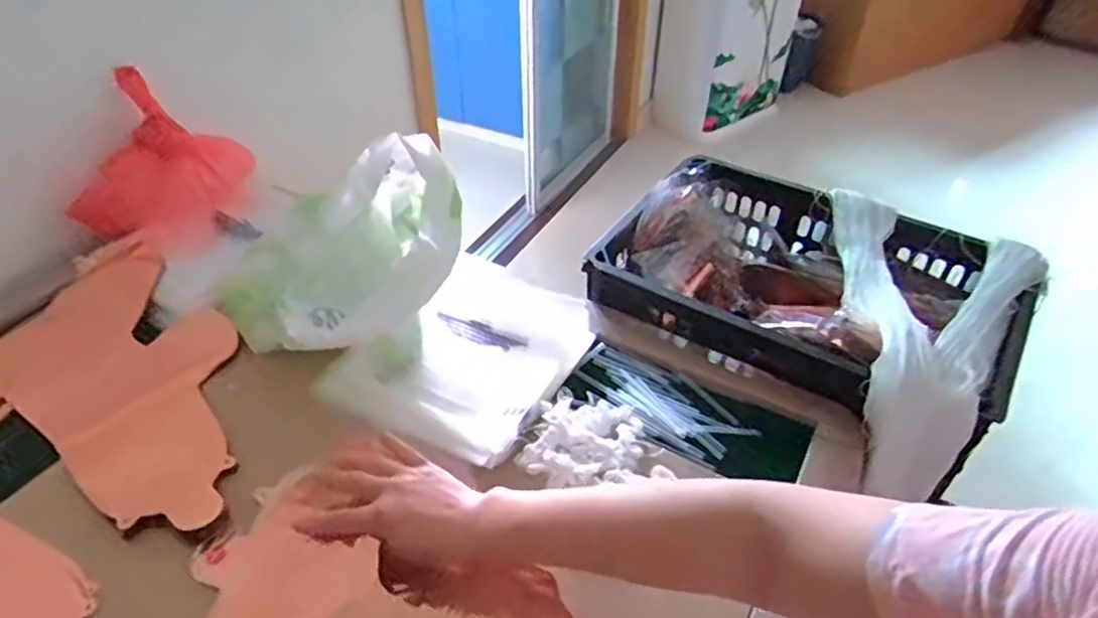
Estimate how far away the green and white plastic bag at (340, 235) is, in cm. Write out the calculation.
Endpoints: (245, 341), (455, 178)
Physical size ≈ 28.0 cm
Apparent size = √((455 − 245)² + (341 − 178)²) = 266 px
Focal length ≈ 650 px
Depth = focal length × physical size ÷ apparent size = 650 × 28.0 ÷ 266 = 68.4 cm
